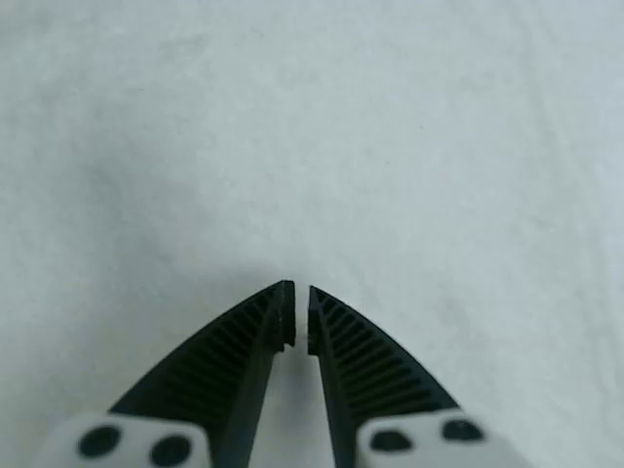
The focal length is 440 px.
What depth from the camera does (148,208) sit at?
16.5 centimetres

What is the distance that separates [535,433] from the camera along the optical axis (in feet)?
0.529

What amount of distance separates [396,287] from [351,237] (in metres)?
0.025

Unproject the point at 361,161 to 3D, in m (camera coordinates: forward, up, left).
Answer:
(0.169, 0.028, -0.016)

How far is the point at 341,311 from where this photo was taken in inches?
4.65

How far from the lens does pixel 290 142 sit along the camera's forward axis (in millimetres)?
168

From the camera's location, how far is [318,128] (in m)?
0.169

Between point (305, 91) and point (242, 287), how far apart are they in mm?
79

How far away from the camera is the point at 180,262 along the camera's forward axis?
162 millimetres

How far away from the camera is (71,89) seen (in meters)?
0.172

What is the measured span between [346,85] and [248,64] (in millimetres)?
39

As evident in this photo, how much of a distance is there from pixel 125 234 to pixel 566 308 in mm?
168

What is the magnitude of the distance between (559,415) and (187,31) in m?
0.202

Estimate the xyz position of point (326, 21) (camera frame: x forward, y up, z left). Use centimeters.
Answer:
(17.3, 8.4, -0.2)

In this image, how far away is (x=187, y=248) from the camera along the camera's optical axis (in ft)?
0.534

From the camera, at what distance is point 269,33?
6.76 inches

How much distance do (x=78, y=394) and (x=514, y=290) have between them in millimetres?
165

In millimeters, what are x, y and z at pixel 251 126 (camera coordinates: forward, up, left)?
(168, 41, 26)
